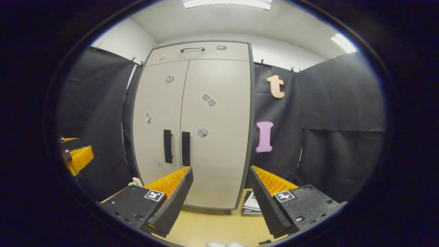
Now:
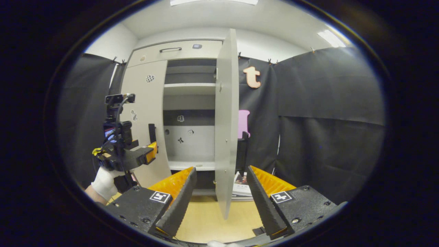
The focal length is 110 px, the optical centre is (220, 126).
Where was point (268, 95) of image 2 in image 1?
[292, 106]
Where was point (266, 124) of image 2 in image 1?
[289, 136]
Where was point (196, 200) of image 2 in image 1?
[206, 213]
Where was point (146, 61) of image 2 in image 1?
[166, 61]
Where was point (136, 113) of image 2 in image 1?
[151, 117]
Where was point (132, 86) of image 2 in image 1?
[149, 86]
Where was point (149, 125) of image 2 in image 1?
[165, 131]
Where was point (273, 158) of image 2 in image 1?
[292, 173]
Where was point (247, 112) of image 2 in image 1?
[271, 123]
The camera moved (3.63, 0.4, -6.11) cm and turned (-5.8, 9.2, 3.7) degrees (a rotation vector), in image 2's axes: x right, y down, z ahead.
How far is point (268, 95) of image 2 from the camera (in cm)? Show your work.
In image 1: (292, 106)
Lens distortion: too large to triangulate
Estimated depth ≈ 108.0 cm
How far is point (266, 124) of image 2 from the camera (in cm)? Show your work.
In image 1: (289, 136)
Lens distortion: too large to triangulate
Estimated depth ≈ 109.7 cm
